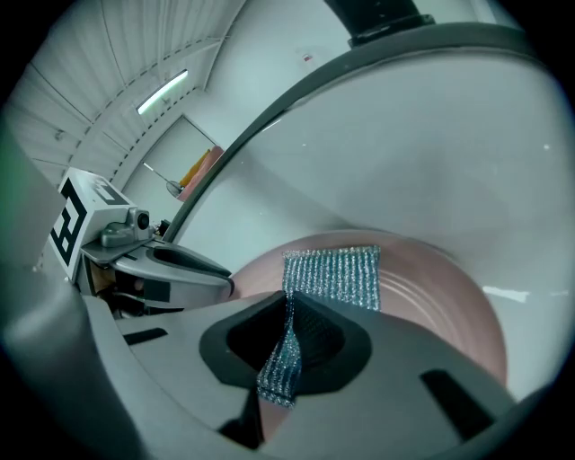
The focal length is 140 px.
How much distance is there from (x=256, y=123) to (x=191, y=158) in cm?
437.7

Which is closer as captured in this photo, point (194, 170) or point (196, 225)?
point (196, 225)

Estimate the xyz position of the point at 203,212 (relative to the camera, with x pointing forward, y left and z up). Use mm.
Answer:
(182, 126, 23)

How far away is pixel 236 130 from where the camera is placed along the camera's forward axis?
3471 millimetres

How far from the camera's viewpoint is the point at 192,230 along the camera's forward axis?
178mm

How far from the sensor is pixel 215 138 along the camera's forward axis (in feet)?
10.635

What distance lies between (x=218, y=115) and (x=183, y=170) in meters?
1.884

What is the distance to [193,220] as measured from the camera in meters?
0.178

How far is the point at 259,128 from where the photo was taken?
129mm

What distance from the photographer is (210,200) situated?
0.184 m

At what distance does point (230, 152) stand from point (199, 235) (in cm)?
13.0

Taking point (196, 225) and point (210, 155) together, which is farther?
point (210, 155)

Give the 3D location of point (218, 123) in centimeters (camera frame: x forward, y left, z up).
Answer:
(312.0, 201.9, 302.8)

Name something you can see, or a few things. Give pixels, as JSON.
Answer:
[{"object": "scrubber", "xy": [332, 278]}]

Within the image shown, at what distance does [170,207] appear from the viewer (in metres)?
3.062

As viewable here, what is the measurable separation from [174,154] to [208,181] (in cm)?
440.8

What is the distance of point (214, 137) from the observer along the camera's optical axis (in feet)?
10.530
